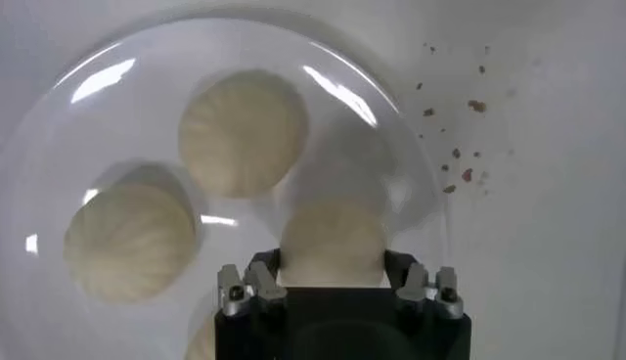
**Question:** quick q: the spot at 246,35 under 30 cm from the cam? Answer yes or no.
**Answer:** Yes

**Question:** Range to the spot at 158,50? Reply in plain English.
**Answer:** The distance from the camera to the spot at 158,50 is 22.0 cm.

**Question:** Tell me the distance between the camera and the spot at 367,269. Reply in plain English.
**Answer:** The estimated depth of the spot at 367,269 from the camera is 22.7 cm.

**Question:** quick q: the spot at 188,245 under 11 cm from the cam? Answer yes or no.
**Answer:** No

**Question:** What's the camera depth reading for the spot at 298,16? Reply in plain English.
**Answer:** The z-distance from the camera to the spot at 298,16 is 24.2 cm.

